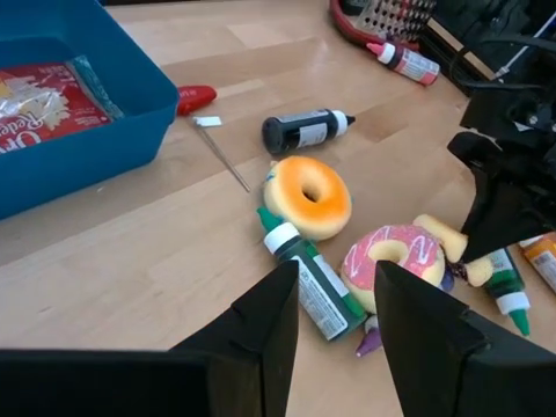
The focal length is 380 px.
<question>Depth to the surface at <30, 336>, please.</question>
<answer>roughly 22.6 cm</answer>
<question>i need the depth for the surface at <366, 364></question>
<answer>roughly 28.8 cm</answer>
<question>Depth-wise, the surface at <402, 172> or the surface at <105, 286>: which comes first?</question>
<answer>the surface at <105, 286></answer>
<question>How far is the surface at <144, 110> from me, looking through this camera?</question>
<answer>roughly 32.0 cm</answer>
